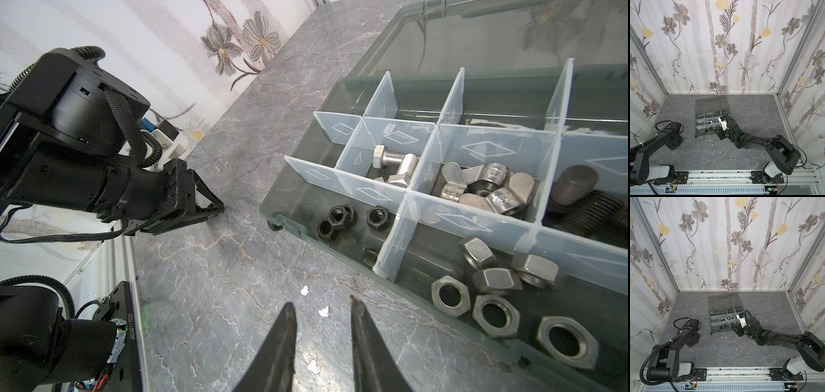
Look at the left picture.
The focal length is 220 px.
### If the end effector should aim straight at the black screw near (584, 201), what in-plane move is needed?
right: 0.17 meters, then up: 0.02 meters

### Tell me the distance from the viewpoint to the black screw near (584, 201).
0.14 meters

